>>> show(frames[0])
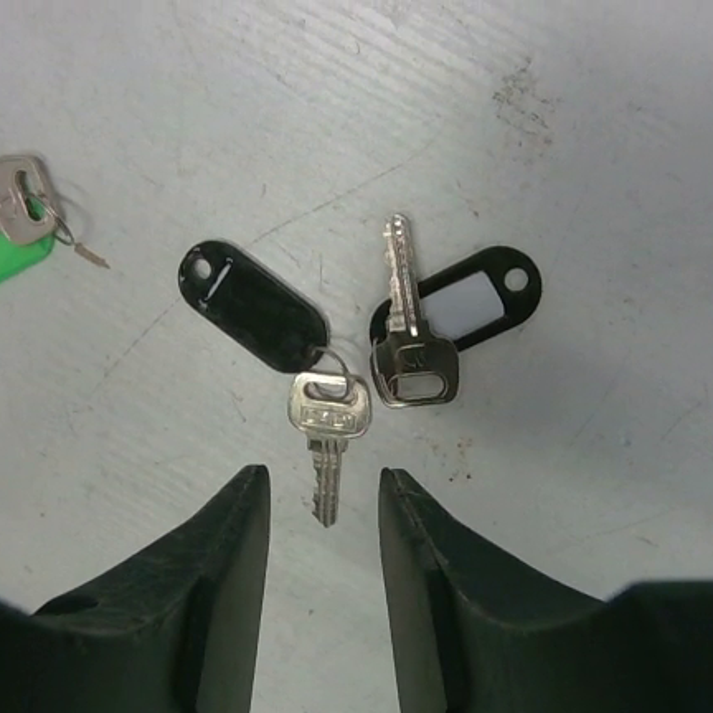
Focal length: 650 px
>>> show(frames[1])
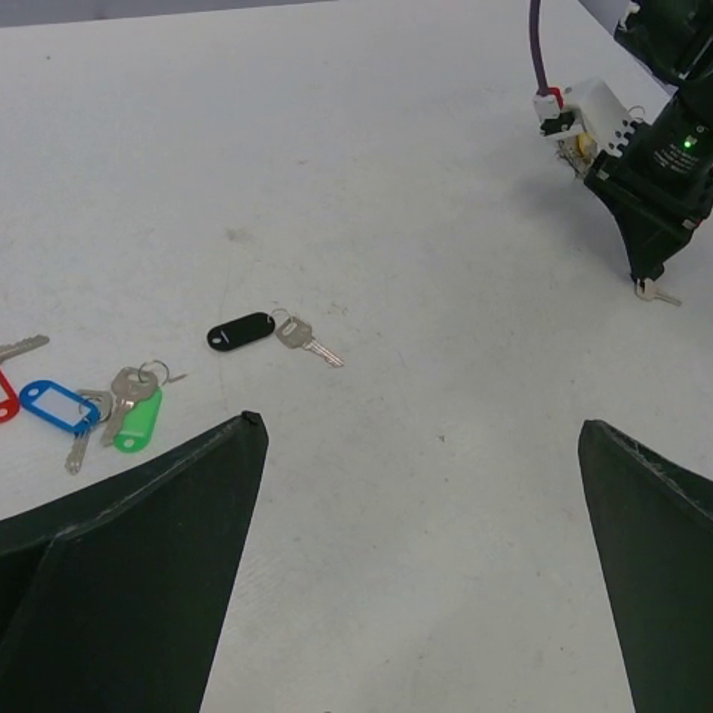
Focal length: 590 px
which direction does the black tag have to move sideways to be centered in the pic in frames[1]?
Right
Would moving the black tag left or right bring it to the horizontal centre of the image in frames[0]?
Left
